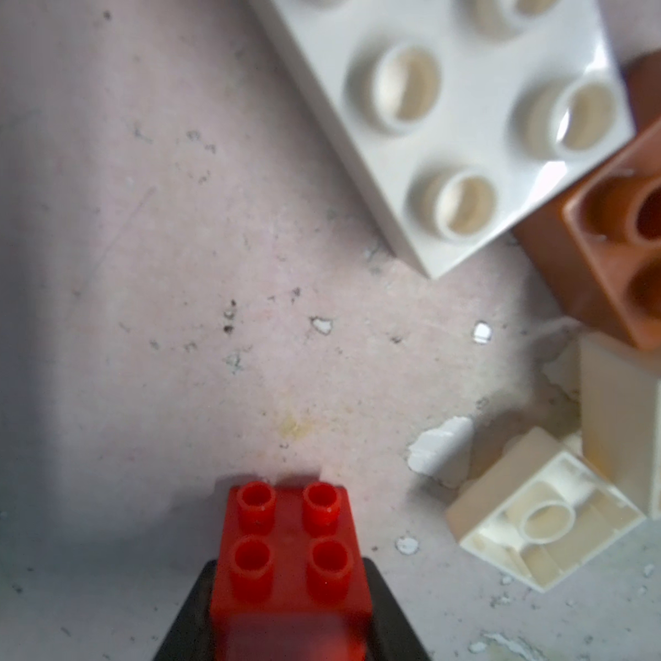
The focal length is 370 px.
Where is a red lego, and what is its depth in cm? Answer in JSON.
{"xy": [291, 609], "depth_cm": 7.2}
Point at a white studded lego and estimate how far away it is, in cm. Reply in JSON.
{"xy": [467, 102], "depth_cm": 5.0}
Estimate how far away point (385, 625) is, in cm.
6.9
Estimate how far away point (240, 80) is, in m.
0.061
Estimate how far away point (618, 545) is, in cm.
10.9
